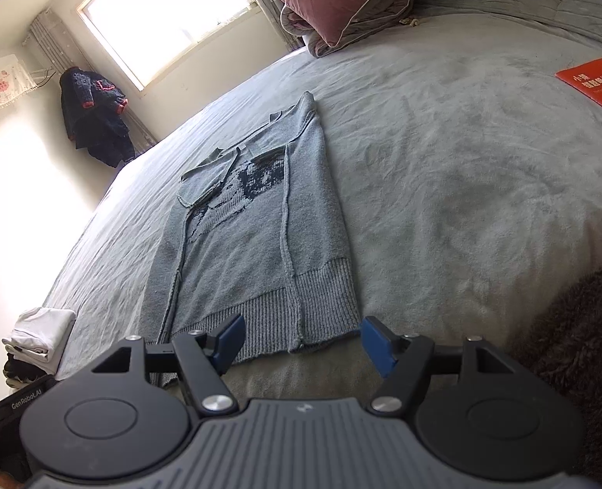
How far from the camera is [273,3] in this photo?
5.743 ft

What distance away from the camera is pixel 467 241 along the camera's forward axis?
183 millimetres

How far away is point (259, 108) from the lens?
758mm

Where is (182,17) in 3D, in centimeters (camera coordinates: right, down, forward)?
(-110.9, -213.1, 190.6)

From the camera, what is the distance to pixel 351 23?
81.2 centimetres

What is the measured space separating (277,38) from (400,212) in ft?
8.47

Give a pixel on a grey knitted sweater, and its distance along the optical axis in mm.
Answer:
(257,241), 310 mm

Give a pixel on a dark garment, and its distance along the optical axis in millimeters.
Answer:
[94, 113], 1884 millimeters

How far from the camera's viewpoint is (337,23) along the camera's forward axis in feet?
2.29

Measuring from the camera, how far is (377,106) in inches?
15.98

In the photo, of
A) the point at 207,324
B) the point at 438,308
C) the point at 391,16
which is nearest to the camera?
the point at 438,308

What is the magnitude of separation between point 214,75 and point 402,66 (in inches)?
93.72

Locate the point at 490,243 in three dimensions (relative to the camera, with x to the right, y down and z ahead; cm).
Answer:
(13.3, -0.1, 17.1)

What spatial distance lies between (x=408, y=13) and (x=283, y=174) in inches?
37.10

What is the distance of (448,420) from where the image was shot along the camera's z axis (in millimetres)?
46

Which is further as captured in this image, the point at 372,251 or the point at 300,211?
the point at 300,211

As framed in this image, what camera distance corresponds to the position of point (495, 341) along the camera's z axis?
0.13 metres

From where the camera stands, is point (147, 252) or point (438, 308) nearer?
point (438, 308)

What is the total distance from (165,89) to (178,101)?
0.630 ft

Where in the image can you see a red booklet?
(587, 82)
